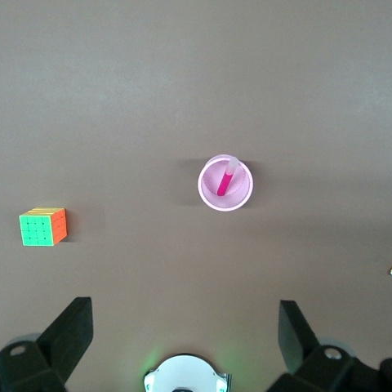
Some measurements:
Along the gripper's forward direction, how far do the fingertips have left to the pink marker at (225, 177), in centimeters? Leave out the unit.
38.7
Determine the vertical component, in the gripper camera image, of the pink marker at (225, 177)'s offset from the gripper's pointing line. Give it in centimeters. Leave out the unit. Use signs: + is down.
-6.6
Checking alignment with the pink marker at (225, 177): does the arm go left or right?
right
